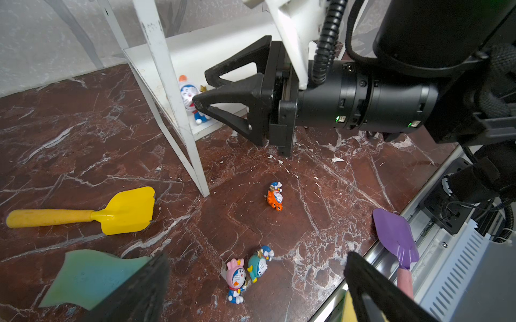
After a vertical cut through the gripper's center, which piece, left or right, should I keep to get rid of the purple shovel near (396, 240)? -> left
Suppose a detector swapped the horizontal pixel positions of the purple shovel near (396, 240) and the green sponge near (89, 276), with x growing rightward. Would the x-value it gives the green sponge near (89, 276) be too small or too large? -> too large
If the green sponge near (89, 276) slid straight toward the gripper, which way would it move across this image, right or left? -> right
